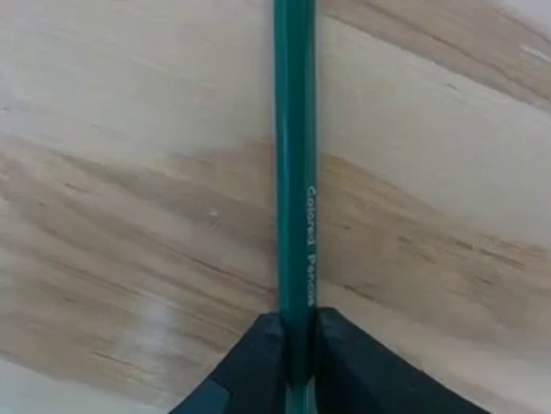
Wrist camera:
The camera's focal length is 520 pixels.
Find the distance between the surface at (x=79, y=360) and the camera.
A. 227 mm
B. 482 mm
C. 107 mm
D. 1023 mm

C.

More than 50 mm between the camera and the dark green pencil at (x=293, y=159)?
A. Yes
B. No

A.

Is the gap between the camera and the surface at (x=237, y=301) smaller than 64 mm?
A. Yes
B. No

B.

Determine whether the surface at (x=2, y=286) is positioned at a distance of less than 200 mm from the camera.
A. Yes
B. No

A.

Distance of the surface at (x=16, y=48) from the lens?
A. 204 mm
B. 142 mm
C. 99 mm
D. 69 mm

C.

